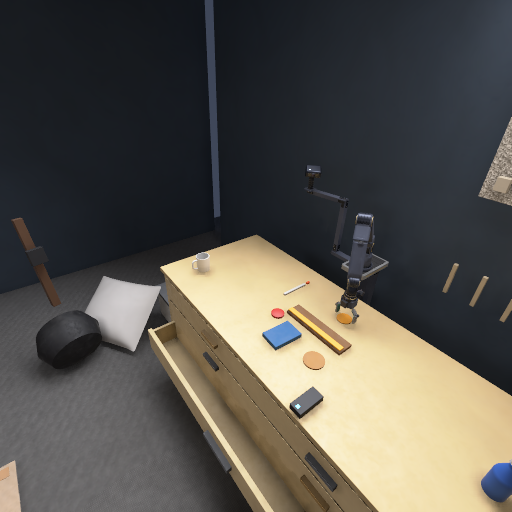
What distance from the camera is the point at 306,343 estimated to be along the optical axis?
151.5cm

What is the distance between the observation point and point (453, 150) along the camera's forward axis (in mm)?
1579

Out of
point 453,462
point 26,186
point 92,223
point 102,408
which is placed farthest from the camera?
point 92,223

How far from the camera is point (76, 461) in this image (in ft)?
5.972

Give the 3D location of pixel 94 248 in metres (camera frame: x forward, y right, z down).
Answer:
(3.427, -1.757, -0.082)

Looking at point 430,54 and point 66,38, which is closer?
point 430,54

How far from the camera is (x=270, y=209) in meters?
2.913

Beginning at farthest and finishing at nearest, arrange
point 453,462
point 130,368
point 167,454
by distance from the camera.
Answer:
point 130,368, point 167,454, point 453,462

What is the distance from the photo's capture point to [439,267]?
5.957 ft

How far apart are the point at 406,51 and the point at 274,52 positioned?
40.99 inches

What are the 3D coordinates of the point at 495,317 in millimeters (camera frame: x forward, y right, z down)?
(1659, 1261, 324)

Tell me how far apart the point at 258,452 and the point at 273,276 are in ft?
3.141

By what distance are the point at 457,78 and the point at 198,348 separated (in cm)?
196.3

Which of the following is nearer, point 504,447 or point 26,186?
point 504,447

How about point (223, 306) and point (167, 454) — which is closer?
point (223, 306)

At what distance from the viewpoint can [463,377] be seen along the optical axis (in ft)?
4.512

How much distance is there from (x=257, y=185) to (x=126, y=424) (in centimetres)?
215.2

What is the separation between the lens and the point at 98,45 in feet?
8.821

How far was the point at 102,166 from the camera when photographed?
312.0cm

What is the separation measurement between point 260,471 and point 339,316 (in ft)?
2.817

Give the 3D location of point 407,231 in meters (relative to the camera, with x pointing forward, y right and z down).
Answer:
(1.905, 0.916, -0.148)

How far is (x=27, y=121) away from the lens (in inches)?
103.14

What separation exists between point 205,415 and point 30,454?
114.0 cm
